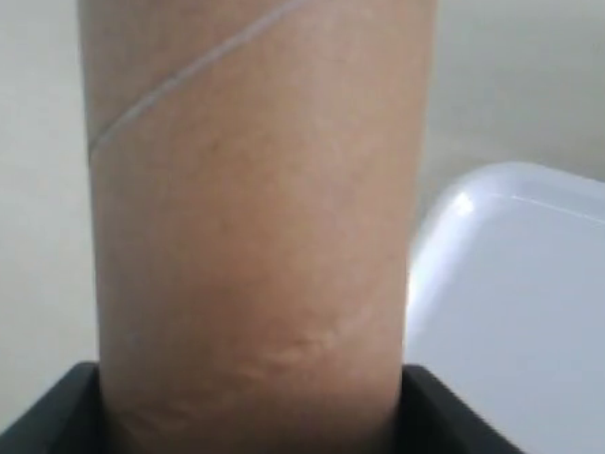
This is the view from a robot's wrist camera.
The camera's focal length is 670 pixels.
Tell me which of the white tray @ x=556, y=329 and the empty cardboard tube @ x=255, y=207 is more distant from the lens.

white tray

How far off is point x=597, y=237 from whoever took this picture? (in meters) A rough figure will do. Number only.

0.27

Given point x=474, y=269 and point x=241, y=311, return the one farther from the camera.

point x=474, y=269

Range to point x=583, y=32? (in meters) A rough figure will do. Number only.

0.32

